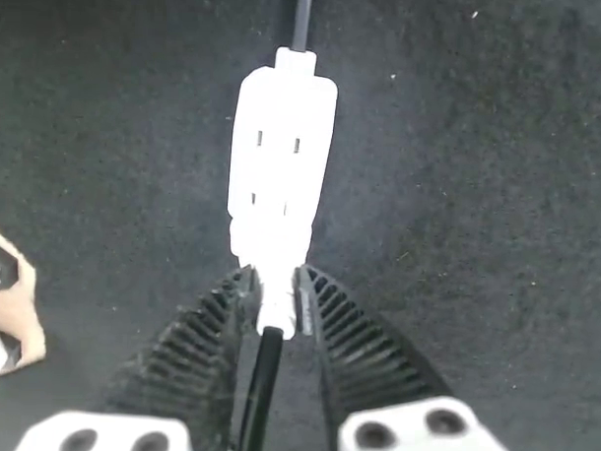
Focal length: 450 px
Is the white outlet socket located at [282, 166] farther from the camera than the spot at [200, 182]?
=> No
Which lies at a shorter distance from the camera: the spot at [335, 288] or the spot at [108, 299]?
=> The spot at [335, 288]
What is the Euclidean distance between the white outlet socket located at [282, 166] and the spot at [41, 40]? No need to be exact. Don't use digits.
=> Nine centimetres
The spot at [53, 172] is less than 40 centimetres from camera, true?
=> Yes
distance from camera to the spot at [288, 424]? No need to be exact. Don't use digits.
=> Twenty-three centimetres
Depth to the spot at [41, 40], please. No need to be exact. Don't use digits.
=> Fourteen centimetres
How much distance separates the camera from the spot at [394, 189]? No need to be exact. Don't use digits.
=> Sixteen centimetres
